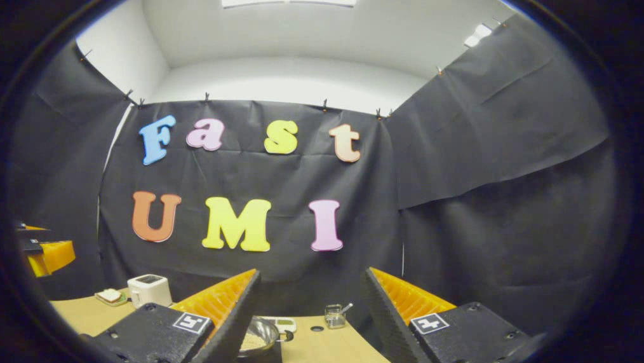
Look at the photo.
[INFO] farther of the point at [445, 61] and the point at [208, 236]: the point at [445, 61]
[INFO] the point at [216, 219] camera depth: 97.6 centimeters
[INFO] distance camera to the point at [148, 168]: 90.1 centimeters
